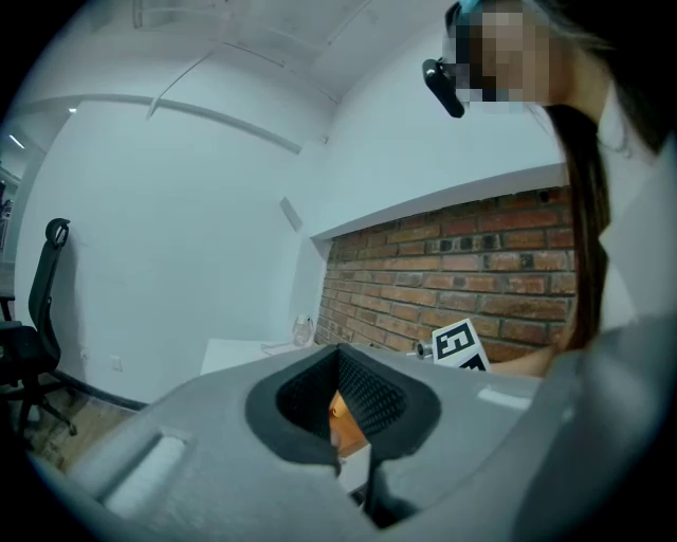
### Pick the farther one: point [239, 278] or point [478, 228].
Point [239, 278].

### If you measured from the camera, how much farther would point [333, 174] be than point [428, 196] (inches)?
My estimate is 21.2 in.

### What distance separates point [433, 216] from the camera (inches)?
Roughly 20.5 in from the viewpoint.

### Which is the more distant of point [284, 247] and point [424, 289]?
Point [284, 247] is the farther one.

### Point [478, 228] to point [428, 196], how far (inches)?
They're about 7.3 in apart.

